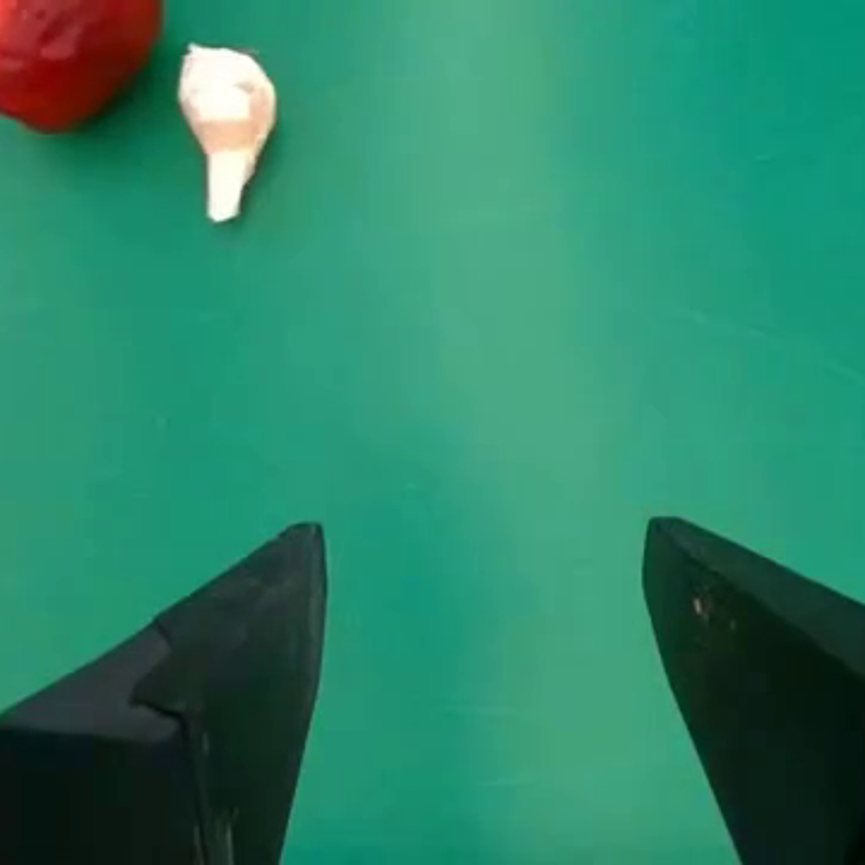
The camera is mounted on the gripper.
From the apple located at (x=46, y=49), how far is the garlic bulb located at (x=222, y=102)?
a. 6.8 cm
b. 3.6 cm
Answer:
a.
Judging by the image, how wide do you think the garlic bulb is?
a. 0.7 cm
b. 3.2 cm
c. 1.5 cm
d. 0.3 cm
Answer:
b.
The garlic bulb length?
a. 6.9 cm
b. 3.4 cm
Answer:
a.
distance from camera to the apple?
a. 29.5 cm
b. 15.9 cm
Answer:
a.
Depth reading at the garlic bulb?
a. 31.6 cm
b. 56.7 cm
Answer:
a.
